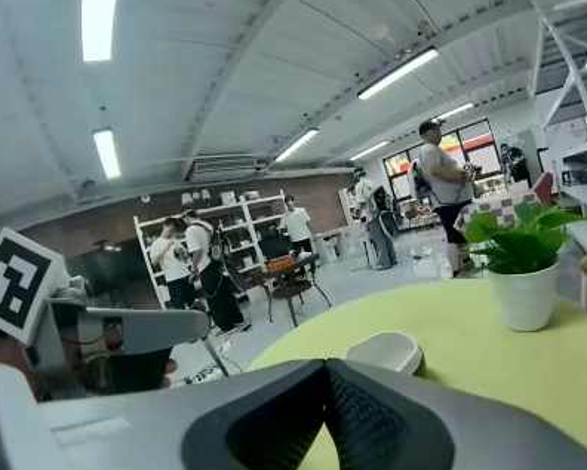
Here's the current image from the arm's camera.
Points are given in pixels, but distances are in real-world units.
point (405, 358)–point (451, 141) distance: 17.6 feet
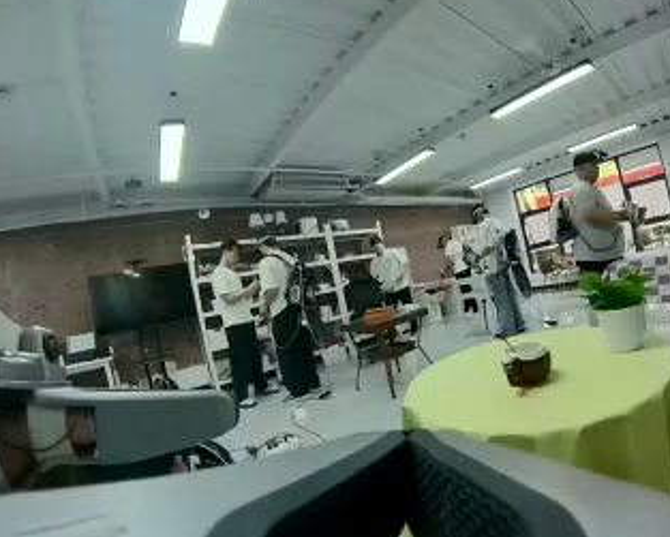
point (561, 82)–point (148, 375) distance: 17.3 feet
